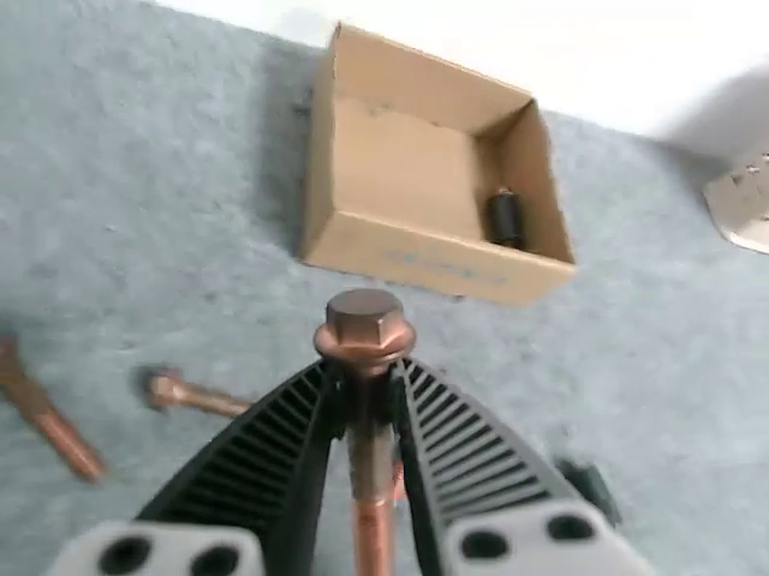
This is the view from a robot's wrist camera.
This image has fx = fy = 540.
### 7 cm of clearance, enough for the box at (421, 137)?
no

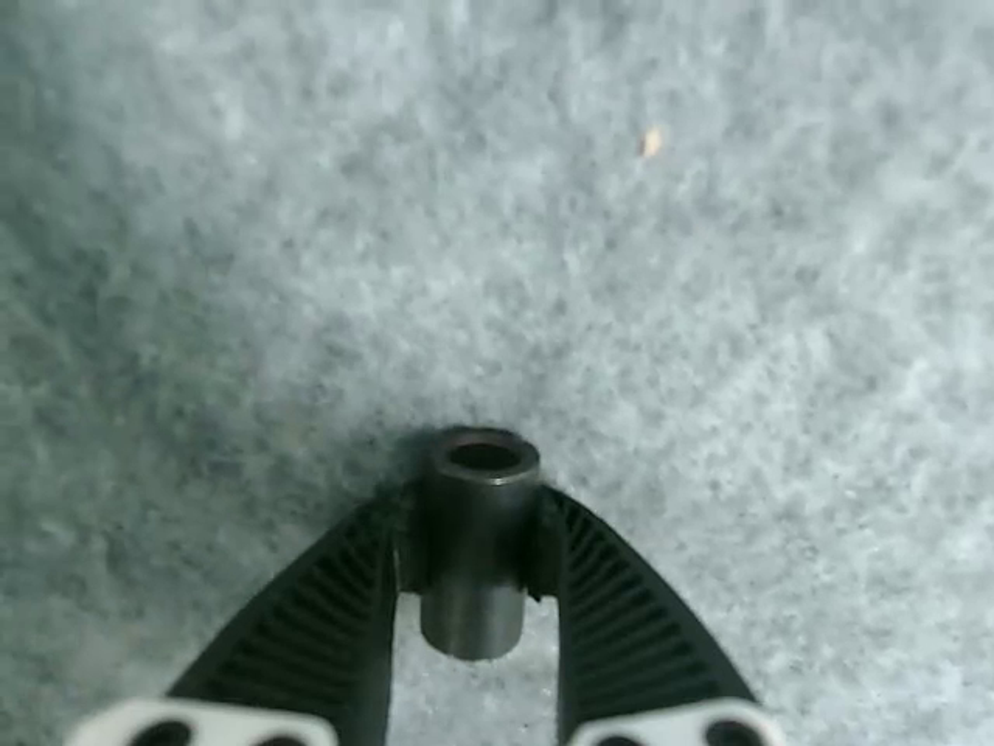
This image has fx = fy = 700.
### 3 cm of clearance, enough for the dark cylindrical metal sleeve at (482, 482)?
yes

